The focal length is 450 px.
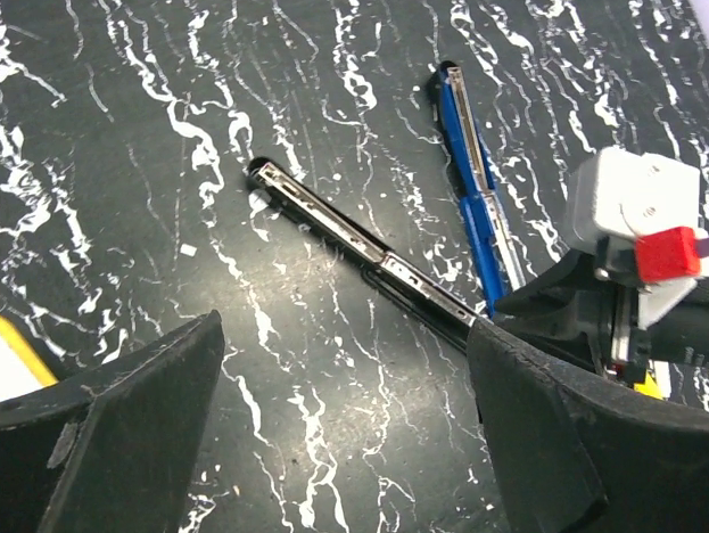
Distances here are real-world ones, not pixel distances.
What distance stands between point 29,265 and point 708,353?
445mm

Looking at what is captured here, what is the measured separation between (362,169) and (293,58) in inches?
4.96

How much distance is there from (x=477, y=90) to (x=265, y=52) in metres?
0.231

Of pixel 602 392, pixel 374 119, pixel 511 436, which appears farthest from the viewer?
pixel 374 119

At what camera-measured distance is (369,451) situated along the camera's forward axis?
39.6 cm

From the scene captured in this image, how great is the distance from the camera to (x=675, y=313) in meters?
0.226

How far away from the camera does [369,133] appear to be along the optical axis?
444 millimetres

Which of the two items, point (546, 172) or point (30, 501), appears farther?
point (546, 172)

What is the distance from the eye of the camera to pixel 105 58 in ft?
1.234

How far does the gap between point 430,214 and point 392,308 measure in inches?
4.10

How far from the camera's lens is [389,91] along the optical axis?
459 mm

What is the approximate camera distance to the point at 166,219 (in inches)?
14.67

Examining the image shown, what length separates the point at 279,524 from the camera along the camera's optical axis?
0.364 meters

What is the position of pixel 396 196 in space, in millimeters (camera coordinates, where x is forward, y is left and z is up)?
(443, -42, 69)

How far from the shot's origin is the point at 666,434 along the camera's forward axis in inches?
2.20

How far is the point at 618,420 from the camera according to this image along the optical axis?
0.066 metres

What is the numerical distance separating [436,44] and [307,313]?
0.324m

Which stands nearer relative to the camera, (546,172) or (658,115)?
(546,172)

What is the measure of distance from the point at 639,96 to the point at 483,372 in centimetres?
60.3

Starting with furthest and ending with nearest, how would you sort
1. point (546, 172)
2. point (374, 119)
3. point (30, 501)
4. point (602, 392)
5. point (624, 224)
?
1. point (546, 172)
2. point (374, 119)
3. point (624, 224)
4. point (602, 392)
5. point (30, 501)

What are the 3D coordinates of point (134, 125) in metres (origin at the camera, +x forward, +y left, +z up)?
(0.376, 0.187, 0.120)

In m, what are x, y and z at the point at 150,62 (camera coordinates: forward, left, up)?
(0.388, 0.179, 0.180)
